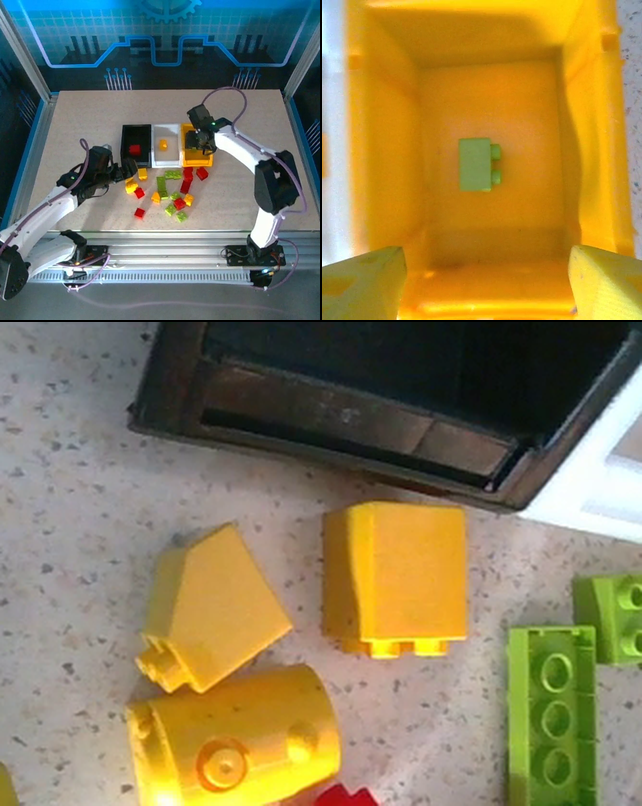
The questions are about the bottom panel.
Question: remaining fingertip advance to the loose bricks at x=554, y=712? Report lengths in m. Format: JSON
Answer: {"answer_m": 0.136}

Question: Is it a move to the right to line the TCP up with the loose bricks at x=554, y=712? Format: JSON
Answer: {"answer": true}

